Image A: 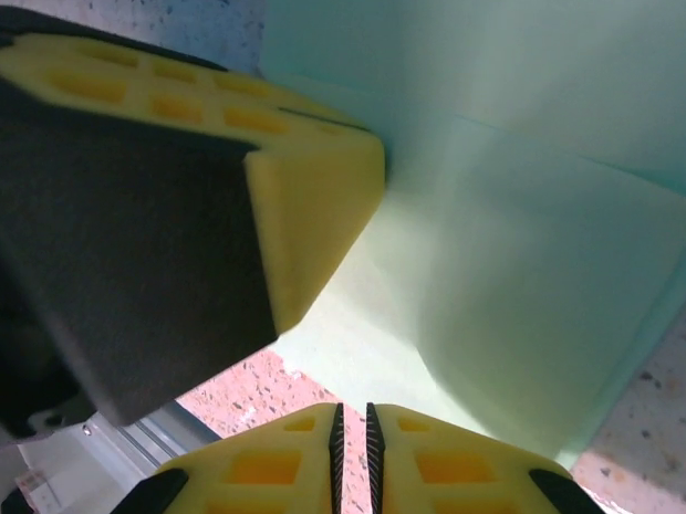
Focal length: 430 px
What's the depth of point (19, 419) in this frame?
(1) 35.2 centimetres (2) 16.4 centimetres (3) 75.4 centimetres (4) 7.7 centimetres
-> 4
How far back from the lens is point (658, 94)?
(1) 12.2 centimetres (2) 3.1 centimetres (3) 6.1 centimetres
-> 3
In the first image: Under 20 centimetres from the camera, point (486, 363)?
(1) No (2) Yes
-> 2
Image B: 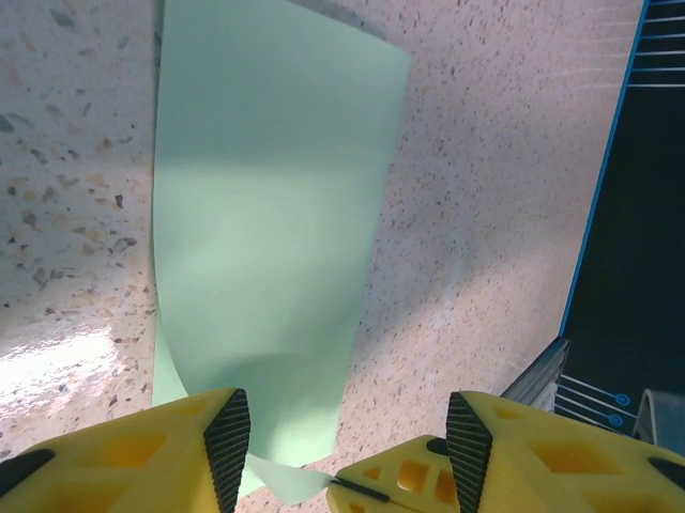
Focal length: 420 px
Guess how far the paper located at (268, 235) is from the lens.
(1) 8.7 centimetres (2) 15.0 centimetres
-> 2
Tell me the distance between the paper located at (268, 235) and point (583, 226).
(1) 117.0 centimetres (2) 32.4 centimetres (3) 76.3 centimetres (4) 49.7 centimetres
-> 4
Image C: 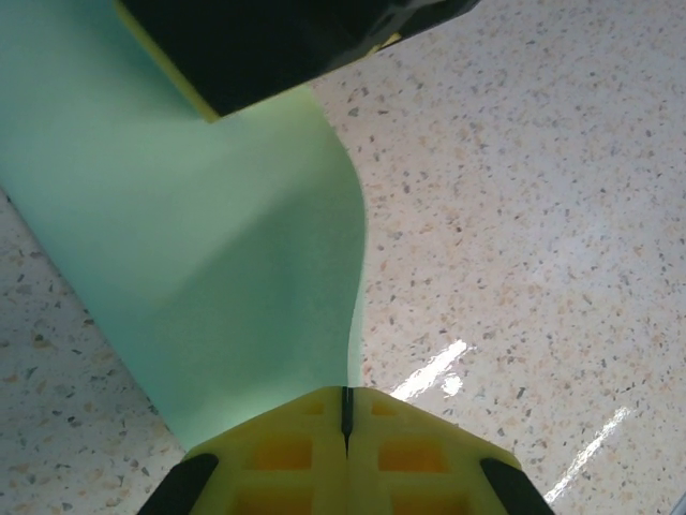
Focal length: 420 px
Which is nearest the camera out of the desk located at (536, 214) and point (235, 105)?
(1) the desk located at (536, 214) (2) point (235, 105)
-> 2
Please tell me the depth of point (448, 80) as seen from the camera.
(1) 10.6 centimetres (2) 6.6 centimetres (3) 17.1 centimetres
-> 3
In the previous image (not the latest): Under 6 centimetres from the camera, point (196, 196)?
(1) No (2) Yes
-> 1
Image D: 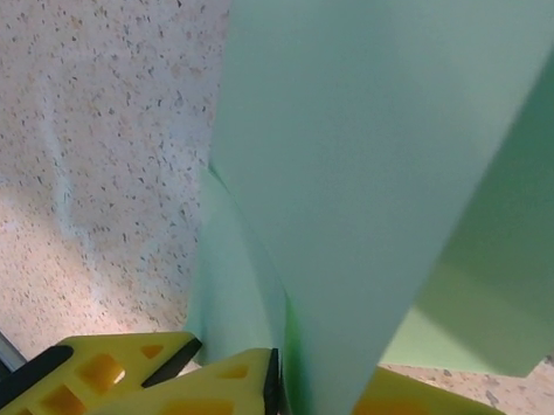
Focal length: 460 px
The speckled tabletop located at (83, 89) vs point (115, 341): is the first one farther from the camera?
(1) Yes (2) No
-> 1
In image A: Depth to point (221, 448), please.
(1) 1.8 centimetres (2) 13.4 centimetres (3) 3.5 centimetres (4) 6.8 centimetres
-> 4
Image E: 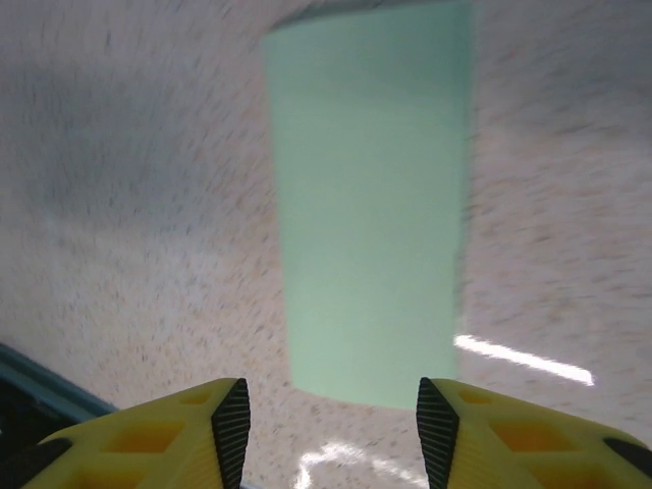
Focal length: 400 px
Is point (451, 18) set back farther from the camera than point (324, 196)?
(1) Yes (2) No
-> 2
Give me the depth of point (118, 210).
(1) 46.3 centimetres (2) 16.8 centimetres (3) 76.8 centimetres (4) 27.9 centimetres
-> 4
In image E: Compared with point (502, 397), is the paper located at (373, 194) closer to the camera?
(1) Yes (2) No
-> 2
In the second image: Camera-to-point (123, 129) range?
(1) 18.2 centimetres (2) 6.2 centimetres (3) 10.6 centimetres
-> 3
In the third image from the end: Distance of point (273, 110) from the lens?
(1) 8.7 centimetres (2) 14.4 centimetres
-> 2
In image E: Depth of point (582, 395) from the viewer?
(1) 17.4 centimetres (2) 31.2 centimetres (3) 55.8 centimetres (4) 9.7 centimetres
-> 1
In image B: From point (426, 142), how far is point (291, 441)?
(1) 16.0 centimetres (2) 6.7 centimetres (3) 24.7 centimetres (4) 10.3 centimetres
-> 1
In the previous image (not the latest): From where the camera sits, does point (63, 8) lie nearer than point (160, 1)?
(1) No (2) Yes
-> 1
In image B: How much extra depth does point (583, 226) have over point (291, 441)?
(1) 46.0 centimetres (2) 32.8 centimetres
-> 2
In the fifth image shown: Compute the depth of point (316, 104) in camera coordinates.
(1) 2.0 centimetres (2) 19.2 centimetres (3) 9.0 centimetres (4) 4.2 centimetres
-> 2
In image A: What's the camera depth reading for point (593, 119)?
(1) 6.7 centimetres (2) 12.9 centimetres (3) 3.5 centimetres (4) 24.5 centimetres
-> 1
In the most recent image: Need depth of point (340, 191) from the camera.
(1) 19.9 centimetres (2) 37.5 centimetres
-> 1
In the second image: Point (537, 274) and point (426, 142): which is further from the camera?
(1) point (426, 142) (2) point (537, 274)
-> 2
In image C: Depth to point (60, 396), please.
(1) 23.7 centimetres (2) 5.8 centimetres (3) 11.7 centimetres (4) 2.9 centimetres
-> 3
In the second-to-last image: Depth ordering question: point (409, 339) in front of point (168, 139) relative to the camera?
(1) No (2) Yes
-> 2
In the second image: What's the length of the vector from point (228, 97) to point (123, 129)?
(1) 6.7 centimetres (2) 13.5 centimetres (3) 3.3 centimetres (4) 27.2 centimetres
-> 3
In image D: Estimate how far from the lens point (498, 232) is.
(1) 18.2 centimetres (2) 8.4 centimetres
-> 2
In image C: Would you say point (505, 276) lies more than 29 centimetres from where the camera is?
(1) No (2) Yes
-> 1
